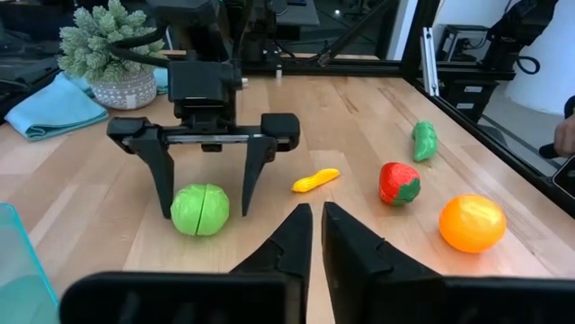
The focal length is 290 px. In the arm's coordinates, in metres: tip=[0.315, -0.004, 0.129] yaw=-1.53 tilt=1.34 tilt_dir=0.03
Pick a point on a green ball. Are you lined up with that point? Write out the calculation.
Green ball: pixel (200, 205)
Going straight down, the gripper lands: below the image
Gap right in the image: about -0.085 m
Gap up in the image: about 0.116 m
Image right, in the arm's axes = (cos(yaw), sin(yaw)) = (cos(-1.53), sin(-1.53)) = (0.041, -0.999)
Image up, in the arm's axes = (-sin(yaw), cos(yaw)) = (0.999, 0.041)
Move = gap right * image right + gap up * image up = -0.085 * (0.041, -0.999) + 0.116 * (0.999, 0.041) = (0.112, 0.090) m
Target = tip + move = (0.315, -0.004) + (0.112, 0.090) = (0.427, 0.086) m
Length of the move = sqrt(0.112^2 + 0.090^2) = 0.144 m
Lined up (within 0.02 m)? 0.144 >= 0.02, so no
